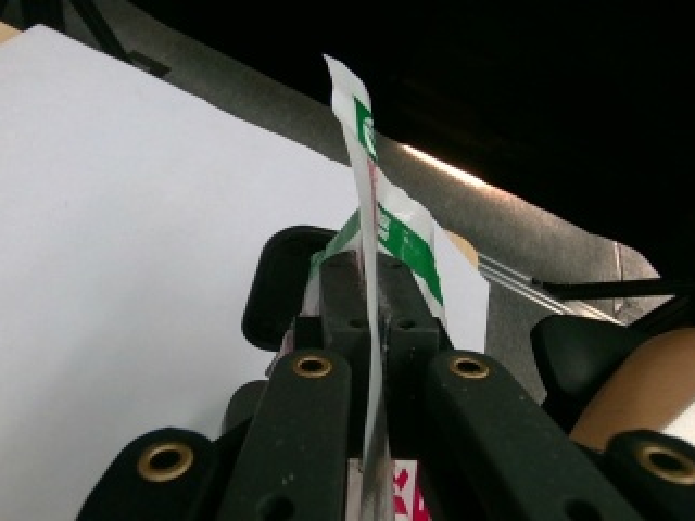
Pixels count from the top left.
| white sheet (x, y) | (55, 250) |
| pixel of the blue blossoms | Not visible |
